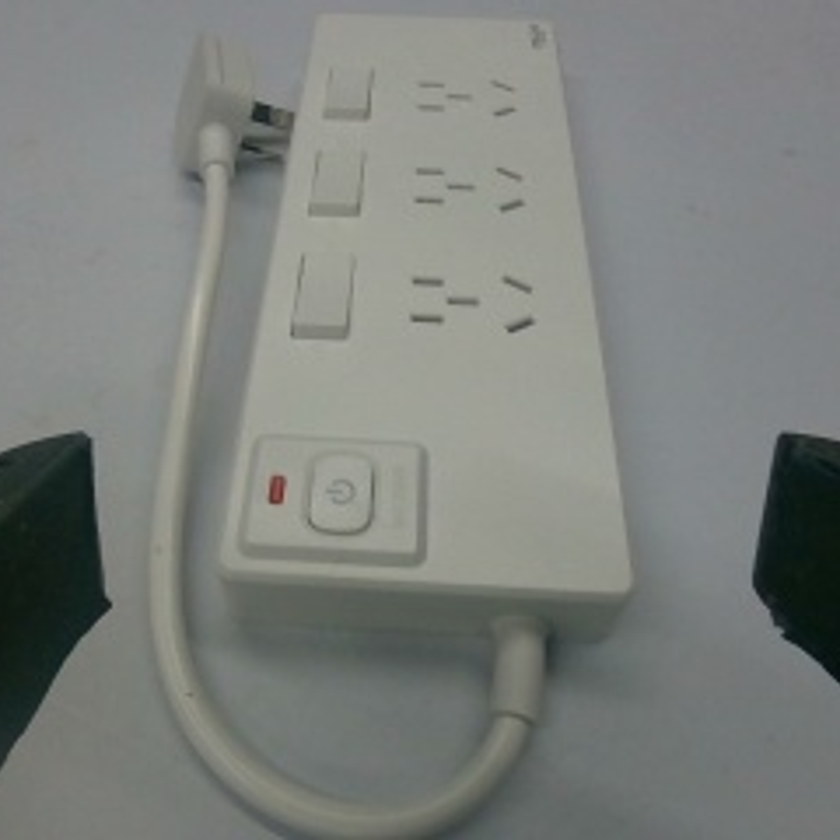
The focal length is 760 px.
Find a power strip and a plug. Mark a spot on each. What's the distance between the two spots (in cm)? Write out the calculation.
Power strip: pixel (425, 516), depth ≈ 16.0 cm
Plug: pixel (215, 103), depth ≈ 23.3 cm
Gap across the image ≈ 13.1 cm
Depth gap = 23.3 - 16.0 = 7.3 cm
Straight-line distance = √(gap across the image² + depth gap²) = √(13.1² + 7.3²) = 15.0 cm
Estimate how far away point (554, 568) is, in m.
0.15
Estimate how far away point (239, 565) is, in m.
0.15
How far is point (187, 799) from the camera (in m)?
0.15
